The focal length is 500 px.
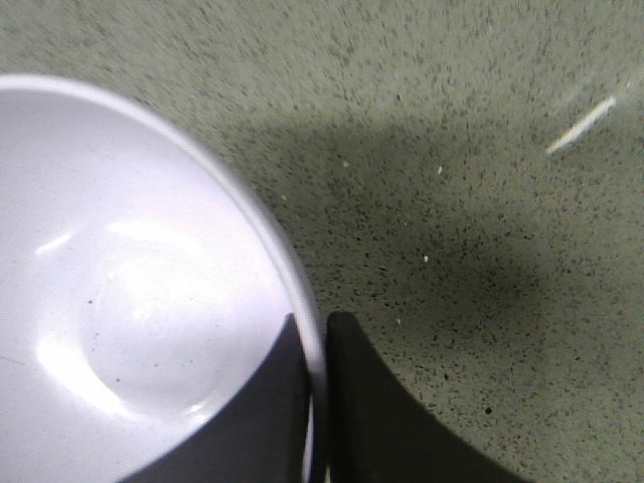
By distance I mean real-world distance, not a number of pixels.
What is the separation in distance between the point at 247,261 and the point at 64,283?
0.206 feet

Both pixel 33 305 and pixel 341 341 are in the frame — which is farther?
pixel 33 305

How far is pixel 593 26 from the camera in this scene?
0.998 feet

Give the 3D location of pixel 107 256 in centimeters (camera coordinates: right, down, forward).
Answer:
(-6.9, 1.0, 16.1)

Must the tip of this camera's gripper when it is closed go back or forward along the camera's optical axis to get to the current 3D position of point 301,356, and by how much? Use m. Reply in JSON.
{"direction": "back", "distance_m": 0.026}

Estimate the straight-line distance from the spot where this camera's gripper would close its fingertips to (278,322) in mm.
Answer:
27

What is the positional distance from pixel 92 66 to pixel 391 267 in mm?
212

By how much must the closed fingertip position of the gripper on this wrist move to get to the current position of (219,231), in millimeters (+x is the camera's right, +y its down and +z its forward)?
(-30, -28, 28)

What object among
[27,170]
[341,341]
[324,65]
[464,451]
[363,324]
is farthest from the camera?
[324,65]

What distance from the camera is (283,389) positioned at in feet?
0.27

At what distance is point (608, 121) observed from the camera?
0.964ft

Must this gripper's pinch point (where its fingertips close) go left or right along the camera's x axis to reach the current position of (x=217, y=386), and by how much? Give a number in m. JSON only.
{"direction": "left", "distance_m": 0.032}

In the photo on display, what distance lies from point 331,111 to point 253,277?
169mm

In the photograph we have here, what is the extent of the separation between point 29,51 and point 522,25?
0.30 meters

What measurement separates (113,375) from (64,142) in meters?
0.07

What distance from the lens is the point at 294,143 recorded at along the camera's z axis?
0.950 ft

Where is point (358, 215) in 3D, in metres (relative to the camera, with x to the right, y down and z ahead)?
(0.021, -0.005, 0.283)

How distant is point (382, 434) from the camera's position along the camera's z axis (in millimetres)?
70

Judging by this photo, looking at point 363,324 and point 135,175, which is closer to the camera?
point 135,175

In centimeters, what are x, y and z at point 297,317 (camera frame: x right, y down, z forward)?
(-0.5, 2.0, 10.6)

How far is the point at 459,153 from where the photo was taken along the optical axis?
29.0cm

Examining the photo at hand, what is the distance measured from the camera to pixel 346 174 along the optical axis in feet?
0.94

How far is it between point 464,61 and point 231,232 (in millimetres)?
214

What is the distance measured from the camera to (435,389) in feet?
0.88

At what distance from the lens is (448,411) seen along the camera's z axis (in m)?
0.27

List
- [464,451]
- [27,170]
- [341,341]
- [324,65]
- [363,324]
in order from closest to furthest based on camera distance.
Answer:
[464,451] < [341,341] < [27,170] < [363,324] < [324,65]
